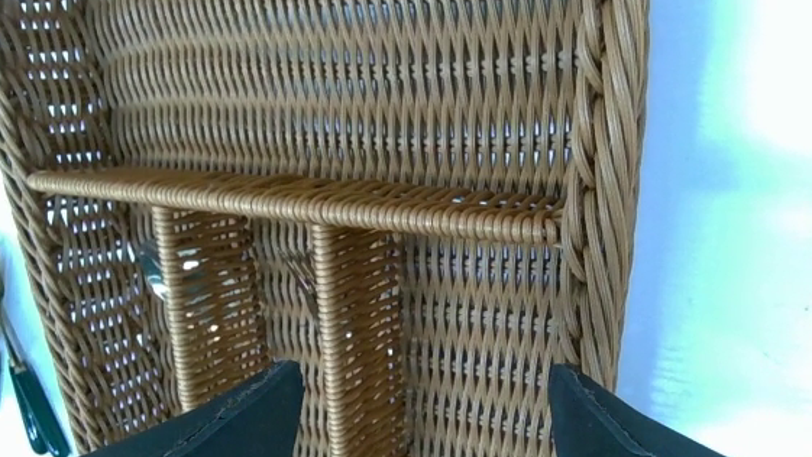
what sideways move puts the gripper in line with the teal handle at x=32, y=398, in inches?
Looks like 12.9 inches to the left.
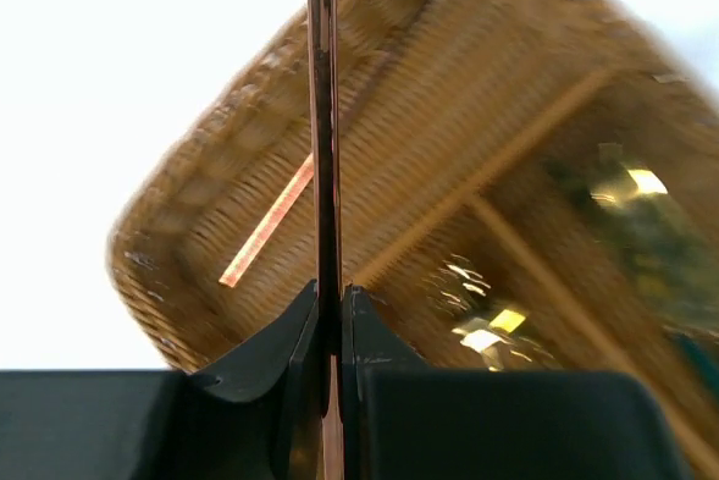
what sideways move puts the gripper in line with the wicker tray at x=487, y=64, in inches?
Looks like 3.3 inches to the right.
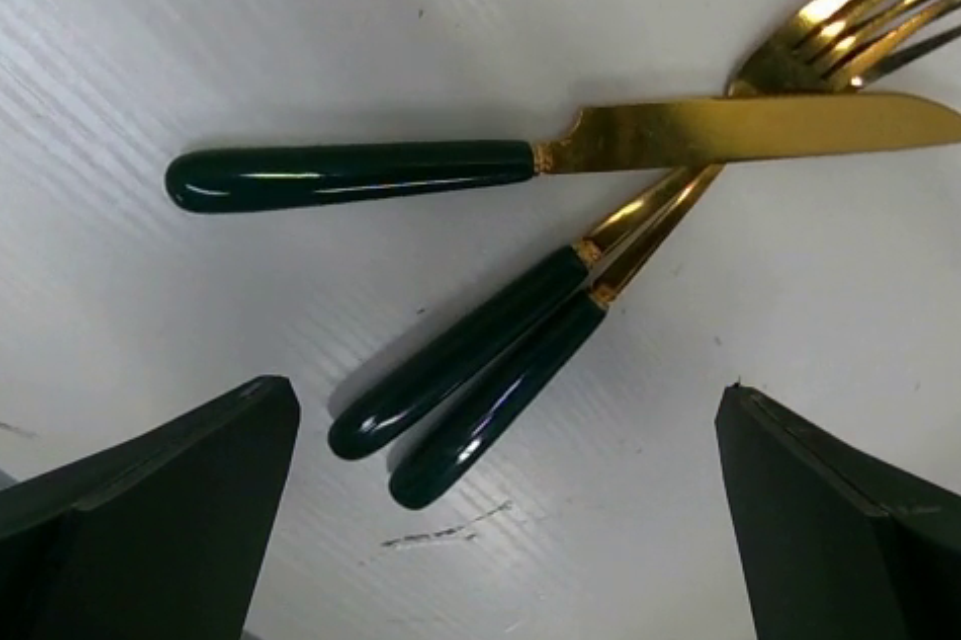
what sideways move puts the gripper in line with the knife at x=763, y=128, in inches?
Looks like 2.4 inches to the right.
